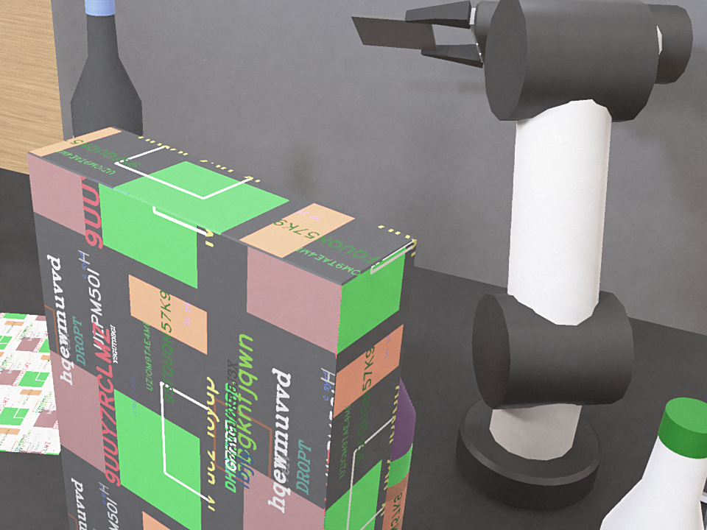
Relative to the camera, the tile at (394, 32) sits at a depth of 112.0cm.
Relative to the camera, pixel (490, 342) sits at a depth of 69.7cm.
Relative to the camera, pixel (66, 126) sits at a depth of 161.2cm.
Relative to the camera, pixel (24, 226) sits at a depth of 109.2cm.
